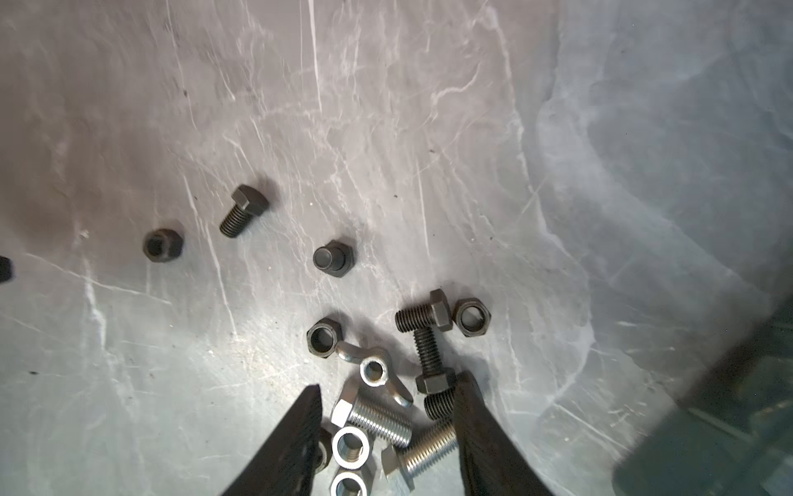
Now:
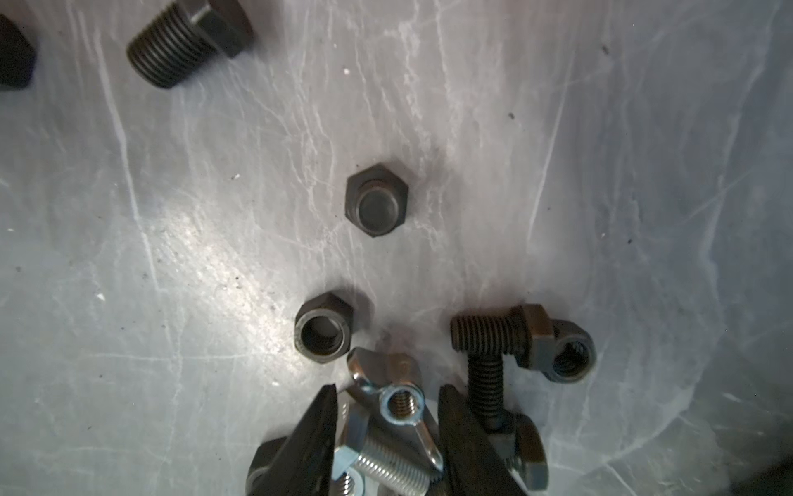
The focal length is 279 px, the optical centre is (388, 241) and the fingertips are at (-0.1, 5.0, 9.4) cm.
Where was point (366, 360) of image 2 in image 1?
[347, 348]
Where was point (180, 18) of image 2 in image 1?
[238, 208]
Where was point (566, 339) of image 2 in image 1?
[463, 306]
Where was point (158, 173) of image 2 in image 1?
[234, 277]
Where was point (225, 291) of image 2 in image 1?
[271, 331]
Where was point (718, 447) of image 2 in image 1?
[641, 369]
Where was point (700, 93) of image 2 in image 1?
[493, 151]
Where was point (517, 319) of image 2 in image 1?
[429, 301]
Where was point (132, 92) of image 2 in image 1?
[221, 244]
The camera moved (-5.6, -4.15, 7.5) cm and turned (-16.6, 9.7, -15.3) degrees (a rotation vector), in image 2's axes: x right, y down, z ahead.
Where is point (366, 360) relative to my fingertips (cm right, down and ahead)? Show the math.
In image 1: (347, 348)
Lens distortion: small
Without the rotation = (347, 348) rotated by (16.6, -9.7, 15.3) degrees = (285, 246)
Shift in y = 246 - 360 = -114 px
Pixels from centre = 246 - 241 = 5 px
Depth = (focal length * move down - pixels from centre * move ahead) / shift = (279 * (-4.15) - 5 * 7.5) / (-114) = (-1157.85 - 37.5) / (-114) = -1195.35 / (-114) = 10.5 cm
Right of the camera: about -0.8 cm
Down from the camera: about 4.2 cm
Offset = (right, down, depth) - fingertips = (-0.8, 4.2, 10.5) - (-0.1, 5.0, 9.4) = (-0.7, -0.8, 1.1) cm
Is that point where the fingertips would close? maybe
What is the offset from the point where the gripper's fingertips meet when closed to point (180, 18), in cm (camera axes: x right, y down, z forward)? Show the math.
In image 1: (238, 208)
Lens distortion: small, but non-square pixels can throw off triangulation
Depth: about 7.7 cm
Right of the camera: about -5.8 cm
Down from the camera: about -5.8 cm
Offset = (right, down, depth) - fingertips = (-5.8, -5.8, 7.7) - (-0.1, 5.0, 9.4) = (-5.7, -10.8, -1.7) cm
Is that point where the fingertips would close? no
